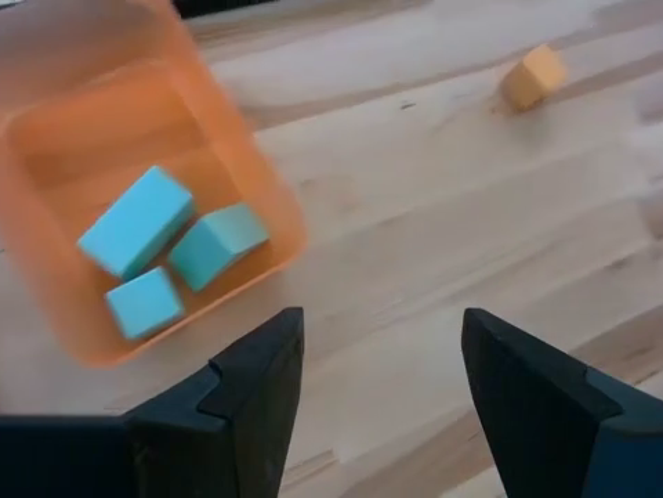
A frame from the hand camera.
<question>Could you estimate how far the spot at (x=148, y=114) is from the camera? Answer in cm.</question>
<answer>30.2 centimetres</answer>
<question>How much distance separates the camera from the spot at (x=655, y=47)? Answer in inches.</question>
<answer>15.4 inches</answer>
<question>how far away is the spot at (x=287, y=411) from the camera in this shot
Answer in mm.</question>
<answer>87 millimetres</answer>
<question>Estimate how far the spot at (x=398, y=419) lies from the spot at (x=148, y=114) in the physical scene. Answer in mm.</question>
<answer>260 millimetres</answer>
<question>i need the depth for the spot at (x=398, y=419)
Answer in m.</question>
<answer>0.287 metres</answer>
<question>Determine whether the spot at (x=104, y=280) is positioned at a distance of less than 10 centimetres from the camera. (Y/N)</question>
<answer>N</answer>
